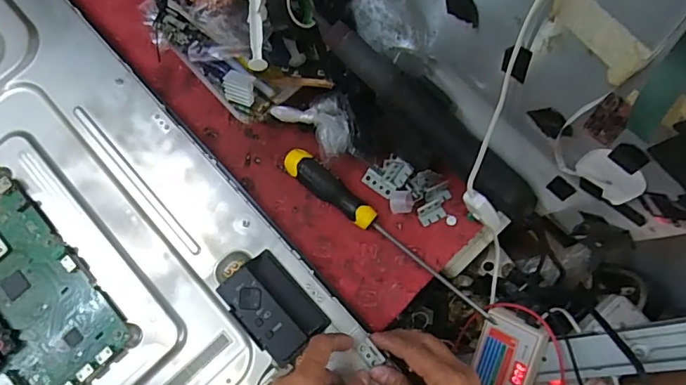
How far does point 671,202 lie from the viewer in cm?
29.3

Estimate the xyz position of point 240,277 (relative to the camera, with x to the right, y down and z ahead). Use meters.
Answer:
(-0.091, 0.075, 0.436)

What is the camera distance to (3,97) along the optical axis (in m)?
0.503

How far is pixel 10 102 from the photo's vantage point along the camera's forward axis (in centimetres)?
50.1

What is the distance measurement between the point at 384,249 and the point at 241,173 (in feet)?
0.532

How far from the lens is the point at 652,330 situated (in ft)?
1.507

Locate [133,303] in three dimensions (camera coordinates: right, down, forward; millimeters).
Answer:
(-194, 103, 453)

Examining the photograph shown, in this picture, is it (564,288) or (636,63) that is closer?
(636,63)

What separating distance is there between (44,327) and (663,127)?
0.503 meters

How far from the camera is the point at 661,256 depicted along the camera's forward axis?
0.653 metres

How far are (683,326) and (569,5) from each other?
1.148 feet

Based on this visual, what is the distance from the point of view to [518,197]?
17.12 inches

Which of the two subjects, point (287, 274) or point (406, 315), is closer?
point (287, 274)

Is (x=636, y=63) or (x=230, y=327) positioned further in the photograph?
(x=230, y=327)

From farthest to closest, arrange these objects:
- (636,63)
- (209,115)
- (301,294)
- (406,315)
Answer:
(406,315) > (209,115) > (301,294) > (636,63)

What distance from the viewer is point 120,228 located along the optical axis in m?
0.475

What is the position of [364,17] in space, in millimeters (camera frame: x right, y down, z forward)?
(19, -156, 436)

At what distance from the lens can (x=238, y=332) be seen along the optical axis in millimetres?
448

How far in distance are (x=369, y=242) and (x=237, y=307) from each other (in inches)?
5.40

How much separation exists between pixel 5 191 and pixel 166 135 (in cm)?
16.0

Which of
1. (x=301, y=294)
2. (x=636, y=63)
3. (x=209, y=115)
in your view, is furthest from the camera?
(x=209, y=115)

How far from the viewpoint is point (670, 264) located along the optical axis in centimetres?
64.3

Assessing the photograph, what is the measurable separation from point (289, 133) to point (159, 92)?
0.492 ft
